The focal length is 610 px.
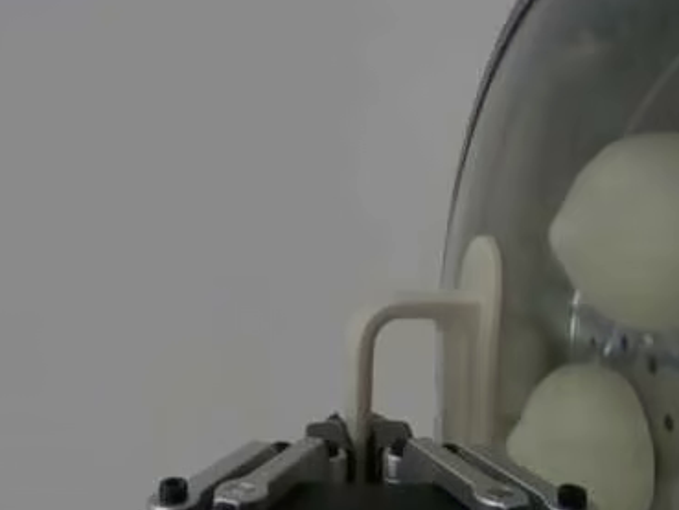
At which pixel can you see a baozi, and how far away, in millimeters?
(587, 437), 237 millimeters

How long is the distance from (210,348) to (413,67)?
0.274 metres

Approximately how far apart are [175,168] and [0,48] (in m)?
0.156

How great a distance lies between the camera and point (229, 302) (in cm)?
47.3

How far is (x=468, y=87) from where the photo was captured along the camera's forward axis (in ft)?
1.614

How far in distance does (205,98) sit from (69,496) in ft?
1.065

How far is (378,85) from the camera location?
487 mm

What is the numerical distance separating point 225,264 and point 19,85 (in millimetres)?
205

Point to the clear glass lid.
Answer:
[532, 104]

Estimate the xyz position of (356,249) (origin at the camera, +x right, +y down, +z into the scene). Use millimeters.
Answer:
(13, -4, 481)

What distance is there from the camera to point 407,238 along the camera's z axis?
485 mm

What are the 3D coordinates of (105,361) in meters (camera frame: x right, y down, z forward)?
(-0.182, 0.083, 0.464)

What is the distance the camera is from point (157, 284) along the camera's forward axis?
47.0cm

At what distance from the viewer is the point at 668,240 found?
0.603 feet

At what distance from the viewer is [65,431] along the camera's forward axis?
45.8 centimetres

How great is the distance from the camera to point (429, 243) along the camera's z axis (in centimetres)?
48.9
